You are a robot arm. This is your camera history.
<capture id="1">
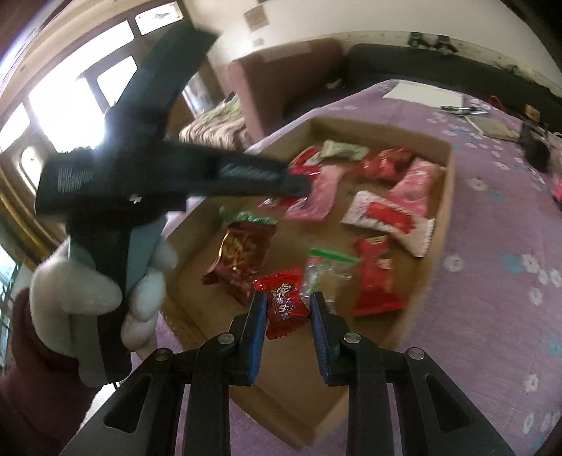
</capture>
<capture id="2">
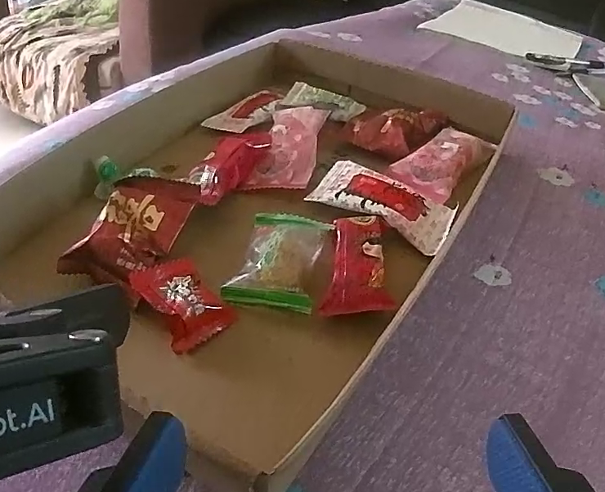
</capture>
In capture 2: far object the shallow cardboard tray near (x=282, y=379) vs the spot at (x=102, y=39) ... the spot at (x=102, y=39)
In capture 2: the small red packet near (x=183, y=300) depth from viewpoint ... 202 millimetres
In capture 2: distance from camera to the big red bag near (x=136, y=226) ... 229 millimetres
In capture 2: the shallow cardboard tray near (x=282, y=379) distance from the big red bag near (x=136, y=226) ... 101 millimetres
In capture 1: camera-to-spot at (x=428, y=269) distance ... 111 millimetres
